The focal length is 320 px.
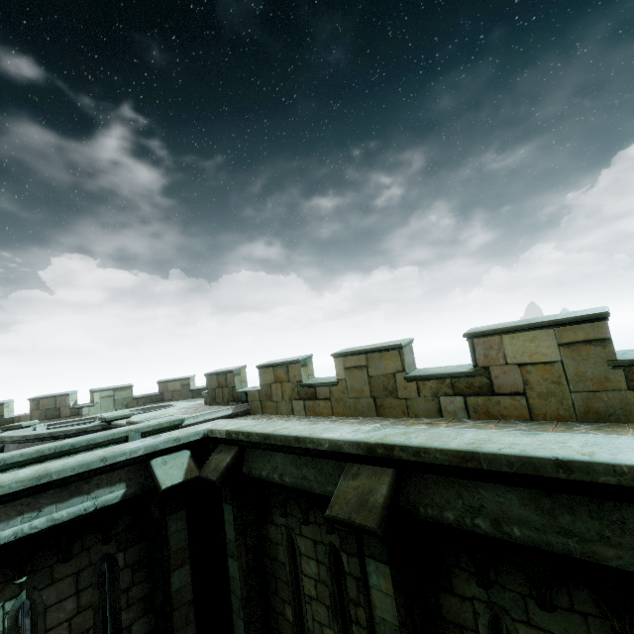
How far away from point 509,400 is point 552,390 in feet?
2.43

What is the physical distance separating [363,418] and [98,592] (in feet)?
19.8

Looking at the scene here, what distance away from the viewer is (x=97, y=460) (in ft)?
17.0

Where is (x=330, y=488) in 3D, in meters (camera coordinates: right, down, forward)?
(0.19, 2.40, 4.43)

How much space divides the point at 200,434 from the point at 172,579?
2.38m

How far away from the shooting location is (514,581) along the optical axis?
3127mm

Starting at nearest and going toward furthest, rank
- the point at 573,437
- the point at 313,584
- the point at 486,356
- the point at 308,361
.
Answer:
the point at 573,437, the point at 313,584, the point at 486,356, the point at 308,361

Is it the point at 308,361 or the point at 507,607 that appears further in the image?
the point at 308,361

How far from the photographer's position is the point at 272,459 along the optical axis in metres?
5.35

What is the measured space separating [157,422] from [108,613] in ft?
13.9

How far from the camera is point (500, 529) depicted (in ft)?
9.80

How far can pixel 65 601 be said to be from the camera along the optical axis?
192 inches

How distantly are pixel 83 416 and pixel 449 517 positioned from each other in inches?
830

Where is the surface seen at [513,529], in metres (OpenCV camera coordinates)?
(1.81, 1.96, 2.92)

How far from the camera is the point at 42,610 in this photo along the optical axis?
184 inches

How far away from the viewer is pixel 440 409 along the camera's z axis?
7.15 metres

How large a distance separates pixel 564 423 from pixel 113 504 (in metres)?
7.92

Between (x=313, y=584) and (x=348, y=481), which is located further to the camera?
(x=313, y=584)

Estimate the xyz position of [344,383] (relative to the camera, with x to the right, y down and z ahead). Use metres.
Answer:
(0.78, 1.91, 9.03)

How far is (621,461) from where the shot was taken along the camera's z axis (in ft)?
7.87

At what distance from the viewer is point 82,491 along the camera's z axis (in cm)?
510

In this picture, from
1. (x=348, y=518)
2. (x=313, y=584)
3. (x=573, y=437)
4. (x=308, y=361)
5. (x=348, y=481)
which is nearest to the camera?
(x=573, y=437)

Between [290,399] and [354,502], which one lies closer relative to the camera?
[354,502]
